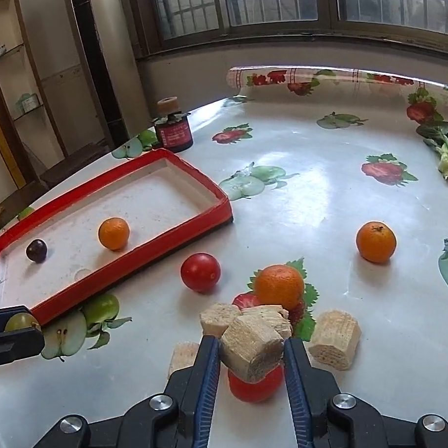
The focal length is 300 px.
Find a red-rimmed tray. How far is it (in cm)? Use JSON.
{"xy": [168, 204], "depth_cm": 34.9}
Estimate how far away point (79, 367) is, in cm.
21.1
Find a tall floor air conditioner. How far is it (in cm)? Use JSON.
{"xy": [95, 49], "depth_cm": 134.5}
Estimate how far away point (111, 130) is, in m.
1.769
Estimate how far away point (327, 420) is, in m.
0.073
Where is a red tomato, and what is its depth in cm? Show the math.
Pixel: (201, 271)
Edge pixels: (186, 286), (214, 258)
Span in the image = sqrt((214 - 186)^2 + (286 - 258)^2) = 40 px
Actual span: about 3.2 cm
Depth = focal length * actual span / span in the image = 300 * 3.2 / 40 = 24.0 cm
